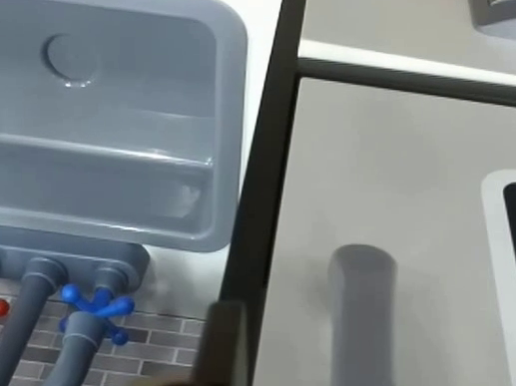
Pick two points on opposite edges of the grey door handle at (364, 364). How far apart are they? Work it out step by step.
Actual size ≈ 1.5 cm
Opposite edges: (332, 364), (393, 365)
Size in pixels = √((393 - 332)² + (365 - 364)²) = 61 px
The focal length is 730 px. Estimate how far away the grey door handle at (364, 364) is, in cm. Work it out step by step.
Distance = focal length · actual size / size in pixels = 730 · 1.5 / 61 = 18.0 cm
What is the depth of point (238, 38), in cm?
40.2
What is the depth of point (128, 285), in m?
0.513
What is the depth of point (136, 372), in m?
0.529
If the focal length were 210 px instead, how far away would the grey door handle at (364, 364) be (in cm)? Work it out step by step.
Distance = focal length · actual size / size in pixels = 210 · 1.5 / 61 = 5.2 cm
